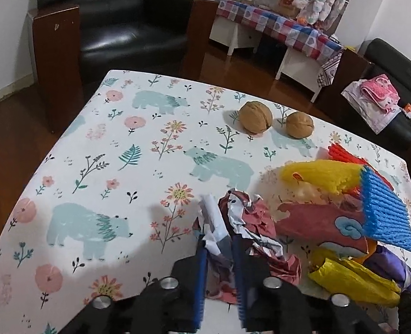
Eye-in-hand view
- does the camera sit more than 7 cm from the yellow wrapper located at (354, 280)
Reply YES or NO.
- YES
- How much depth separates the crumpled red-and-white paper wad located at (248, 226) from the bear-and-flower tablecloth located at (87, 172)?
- 3.8 cm
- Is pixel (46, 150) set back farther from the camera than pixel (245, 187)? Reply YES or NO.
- YES
